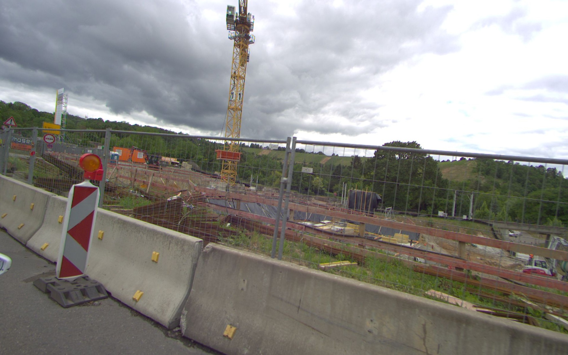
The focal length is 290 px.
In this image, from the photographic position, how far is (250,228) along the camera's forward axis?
7651mm

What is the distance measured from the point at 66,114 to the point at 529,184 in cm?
4781

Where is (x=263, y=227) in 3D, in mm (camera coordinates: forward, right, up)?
(8376, -625, -1145)

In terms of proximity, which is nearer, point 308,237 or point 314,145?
point 314,145

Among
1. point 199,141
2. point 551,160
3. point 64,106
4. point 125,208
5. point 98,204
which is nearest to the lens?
point 551,160

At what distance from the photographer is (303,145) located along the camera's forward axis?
308 centimetres

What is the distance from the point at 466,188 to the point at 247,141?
2.28 meters

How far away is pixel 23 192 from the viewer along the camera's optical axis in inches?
216

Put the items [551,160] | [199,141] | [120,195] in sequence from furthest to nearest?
[120,195]
[199,141]
[551,160]

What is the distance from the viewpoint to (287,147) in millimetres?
3147

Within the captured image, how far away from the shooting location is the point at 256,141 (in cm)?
340

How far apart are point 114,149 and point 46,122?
1769 centimetres

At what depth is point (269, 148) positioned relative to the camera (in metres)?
3.22

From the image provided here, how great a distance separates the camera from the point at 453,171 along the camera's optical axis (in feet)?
8.25

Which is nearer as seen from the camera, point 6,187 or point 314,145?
point 314,145

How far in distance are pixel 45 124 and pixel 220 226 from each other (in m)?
16.3

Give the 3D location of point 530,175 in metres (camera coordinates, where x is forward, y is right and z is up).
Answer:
(2.30, 1.93, 0.07)

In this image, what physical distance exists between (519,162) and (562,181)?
293 mm

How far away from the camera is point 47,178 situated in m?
12.4

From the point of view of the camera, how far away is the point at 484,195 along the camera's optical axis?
2.45 m

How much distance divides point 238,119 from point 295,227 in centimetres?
4225

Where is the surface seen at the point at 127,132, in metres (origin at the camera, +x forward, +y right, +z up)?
(4.63, -2.51, 0.81)

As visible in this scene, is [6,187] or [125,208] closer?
[6,187]
